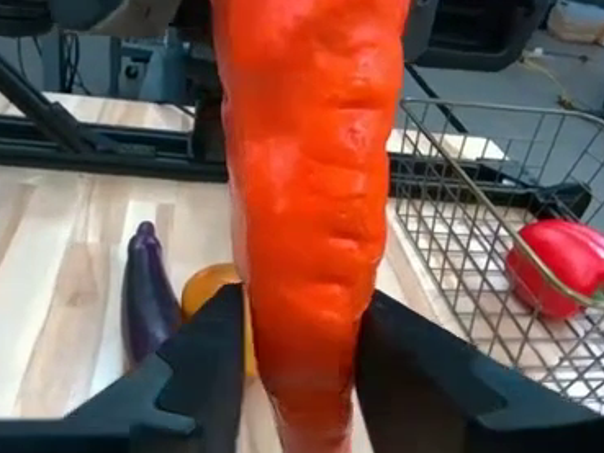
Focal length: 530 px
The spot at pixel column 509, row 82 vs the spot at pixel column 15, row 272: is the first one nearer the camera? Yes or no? No
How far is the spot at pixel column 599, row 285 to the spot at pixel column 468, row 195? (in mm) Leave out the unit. 200
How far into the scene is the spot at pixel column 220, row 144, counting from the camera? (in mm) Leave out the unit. 538
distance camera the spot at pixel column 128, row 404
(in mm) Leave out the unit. 59
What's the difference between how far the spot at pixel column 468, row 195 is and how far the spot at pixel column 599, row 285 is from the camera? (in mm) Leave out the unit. 174
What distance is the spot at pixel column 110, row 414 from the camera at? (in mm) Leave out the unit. 57
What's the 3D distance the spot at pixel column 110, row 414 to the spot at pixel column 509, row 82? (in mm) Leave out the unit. 4361
